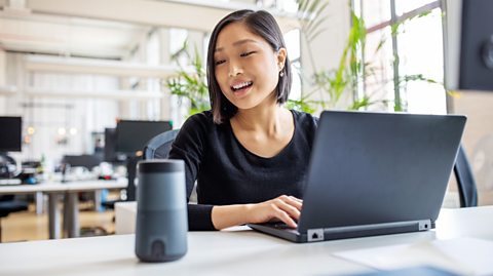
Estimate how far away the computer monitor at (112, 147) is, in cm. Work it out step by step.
Opposite edges: (114, 128), (114, 163)
Actual size: about 37.4 cm
Apparent size = 163 - 128 = 35 px
Focal length: about 450 px
Depth = focal length * actual size / apparent size = 450 * 37.4 / 35 = 480.9 cm
